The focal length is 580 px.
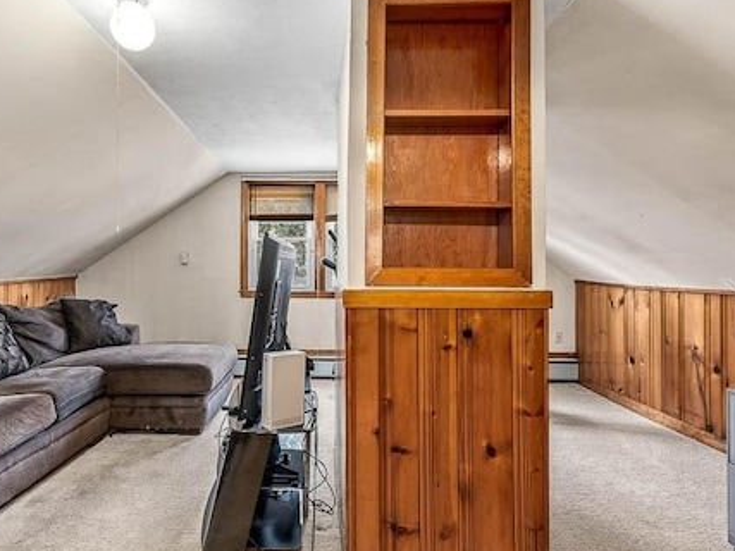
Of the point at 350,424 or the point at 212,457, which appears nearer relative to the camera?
the point at 350,424

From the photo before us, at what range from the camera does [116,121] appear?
121 inches

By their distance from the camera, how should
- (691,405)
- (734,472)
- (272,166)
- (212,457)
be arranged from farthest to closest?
(272,166), (691,405), (212,457), (734,472)

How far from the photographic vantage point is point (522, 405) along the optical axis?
6.37 ft

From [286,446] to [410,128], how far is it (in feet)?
5.29

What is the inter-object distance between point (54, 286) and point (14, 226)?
5.81ft

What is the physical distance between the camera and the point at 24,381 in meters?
2.99

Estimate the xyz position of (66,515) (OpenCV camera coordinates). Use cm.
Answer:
(-130, 104, 235)

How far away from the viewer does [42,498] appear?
252 centimetres

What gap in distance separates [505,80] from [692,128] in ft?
2.48

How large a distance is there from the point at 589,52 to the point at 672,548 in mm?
1906

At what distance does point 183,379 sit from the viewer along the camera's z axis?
12.0 feet

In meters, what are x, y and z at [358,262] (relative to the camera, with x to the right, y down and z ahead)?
(-0.04, -0.04, 1.99)

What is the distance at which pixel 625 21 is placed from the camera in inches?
82.4

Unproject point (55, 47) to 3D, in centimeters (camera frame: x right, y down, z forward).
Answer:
(-127, -93, 225)

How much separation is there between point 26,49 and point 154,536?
6.50ft

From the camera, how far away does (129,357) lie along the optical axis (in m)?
3.81

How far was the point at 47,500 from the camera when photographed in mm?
2503

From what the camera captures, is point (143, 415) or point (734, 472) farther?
point (143, 415)

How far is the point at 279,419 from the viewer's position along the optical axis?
2.13m

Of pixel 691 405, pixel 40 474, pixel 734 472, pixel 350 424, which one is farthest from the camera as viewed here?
pixel 691 405

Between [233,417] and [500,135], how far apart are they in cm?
151
